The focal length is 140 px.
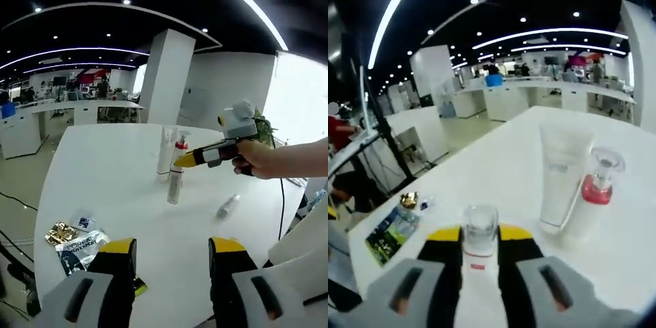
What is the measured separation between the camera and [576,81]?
116.05 inches

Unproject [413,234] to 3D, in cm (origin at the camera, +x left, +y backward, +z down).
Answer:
(16.7, -25.1, 15.7)

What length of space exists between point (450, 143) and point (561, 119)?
84.05 inches

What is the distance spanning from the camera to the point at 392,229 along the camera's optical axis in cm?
25.8

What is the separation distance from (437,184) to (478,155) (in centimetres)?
16.7

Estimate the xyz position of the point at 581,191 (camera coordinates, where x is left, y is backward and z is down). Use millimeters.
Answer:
(-100, -136, 31)

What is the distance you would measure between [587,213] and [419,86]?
16.751ft

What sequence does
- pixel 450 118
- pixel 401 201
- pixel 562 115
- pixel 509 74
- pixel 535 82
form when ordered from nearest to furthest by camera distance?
1. pixel 401 201
2. pixel 562 115
3. pixel 535 82
4. pixel 450 118
5. pixel 509 74

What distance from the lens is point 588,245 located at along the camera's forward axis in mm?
177

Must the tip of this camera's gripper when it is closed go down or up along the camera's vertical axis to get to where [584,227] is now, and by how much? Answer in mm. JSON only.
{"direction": "down", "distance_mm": 33}

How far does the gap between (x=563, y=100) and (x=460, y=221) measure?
2.170 m

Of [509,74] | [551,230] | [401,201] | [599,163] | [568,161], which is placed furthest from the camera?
[509,74]

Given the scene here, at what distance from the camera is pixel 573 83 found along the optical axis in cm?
215.1

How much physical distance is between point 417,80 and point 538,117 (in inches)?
186.63

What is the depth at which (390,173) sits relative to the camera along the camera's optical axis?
4.849 ft

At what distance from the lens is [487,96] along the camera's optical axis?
2754mm

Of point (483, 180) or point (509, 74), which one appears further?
point (509, 74)

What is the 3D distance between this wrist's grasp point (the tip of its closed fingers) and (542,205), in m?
0.100

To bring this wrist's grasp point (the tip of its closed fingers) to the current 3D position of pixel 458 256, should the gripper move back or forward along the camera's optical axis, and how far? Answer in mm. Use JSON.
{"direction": "back", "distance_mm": 57}

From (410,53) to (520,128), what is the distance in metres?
4.960

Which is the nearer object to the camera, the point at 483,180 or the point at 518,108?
the point at 483,180

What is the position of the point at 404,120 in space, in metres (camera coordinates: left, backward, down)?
(1.135, -1.553, -0.571)

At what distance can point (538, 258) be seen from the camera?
0.224ft

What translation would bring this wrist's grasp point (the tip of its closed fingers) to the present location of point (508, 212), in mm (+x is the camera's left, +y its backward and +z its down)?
(-34, -149, 43)

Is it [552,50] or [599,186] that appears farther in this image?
[552,50]

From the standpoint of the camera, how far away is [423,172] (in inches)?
68.25

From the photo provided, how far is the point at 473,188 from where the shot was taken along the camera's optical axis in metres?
0.353
